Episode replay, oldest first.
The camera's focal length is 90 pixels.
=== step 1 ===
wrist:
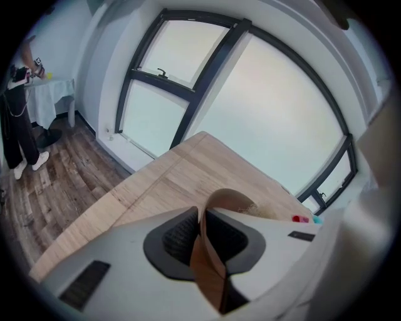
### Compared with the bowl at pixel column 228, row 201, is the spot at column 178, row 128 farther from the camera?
yes

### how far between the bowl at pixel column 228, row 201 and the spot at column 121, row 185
about 14.4 cm

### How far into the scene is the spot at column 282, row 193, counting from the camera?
about 39.7 cm

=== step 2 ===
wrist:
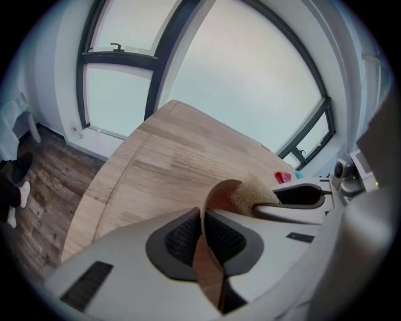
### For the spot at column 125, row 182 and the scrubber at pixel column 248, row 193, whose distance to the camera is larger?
the scrubber at pixel column 248, row 193

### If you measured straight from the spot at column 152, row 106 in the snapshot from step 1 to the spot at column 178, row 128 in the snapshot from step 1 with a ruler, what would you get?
about 39.0 cm

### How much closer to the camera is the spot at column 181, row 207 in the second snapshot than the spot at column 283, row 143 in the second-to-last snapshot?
58.0 cm

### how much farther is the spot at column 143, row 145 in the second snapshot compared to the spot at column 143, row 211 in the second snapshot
about 6.3 cm

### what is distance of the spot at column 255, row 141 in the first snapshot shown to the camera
about 76.2 cm

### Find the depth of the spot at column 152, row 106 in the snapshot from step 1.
about 82.9 cm

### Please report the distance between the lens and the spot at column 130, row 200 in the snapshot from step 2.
about 8.9 cm

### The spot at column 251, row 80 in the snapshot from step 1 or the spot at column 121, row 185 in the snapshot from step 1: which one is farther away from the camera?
the spot at column 251, row 80 in the snapshot from step 1

